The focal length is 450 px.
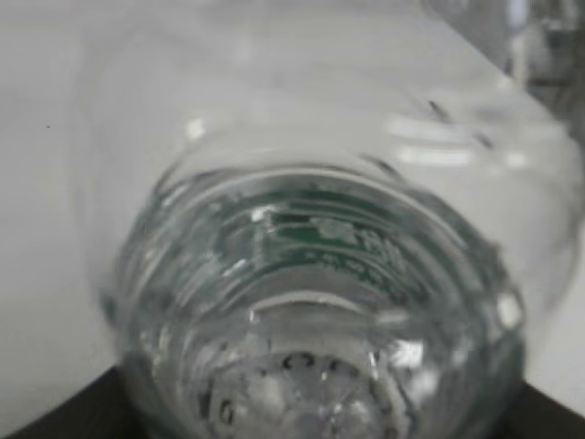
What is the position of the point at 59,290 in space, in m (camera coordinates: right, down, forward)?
(-0.107, 0.039, 0.208)

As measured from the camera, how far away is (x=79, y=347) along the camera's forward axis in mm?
191

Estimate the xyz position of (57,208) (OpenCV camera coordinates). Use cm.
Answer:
(-12.2, 0.2, 23.6)

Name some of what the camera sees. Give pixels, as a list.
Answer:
- bottle [320, 301]

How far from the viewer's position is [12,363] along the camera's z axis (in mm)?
183

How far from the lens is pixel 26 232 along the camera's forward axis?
0.738 ft

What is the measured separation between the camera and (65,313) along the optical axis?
201 millimetres

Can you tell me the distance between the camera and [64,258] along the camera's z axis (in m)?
0.22

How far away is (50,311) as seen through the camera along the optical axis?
200mm

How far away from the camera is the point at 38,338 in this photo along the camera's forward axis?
19.1 cm

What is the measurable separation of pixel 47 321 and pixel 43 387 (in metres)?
0.03

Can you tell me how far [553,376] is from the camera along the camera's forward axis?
7.88 inches

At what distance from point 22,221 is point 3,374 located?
79 millimetres

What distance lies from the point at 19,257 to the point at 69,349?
58mm

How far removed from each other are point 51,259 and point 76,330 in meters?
0.04
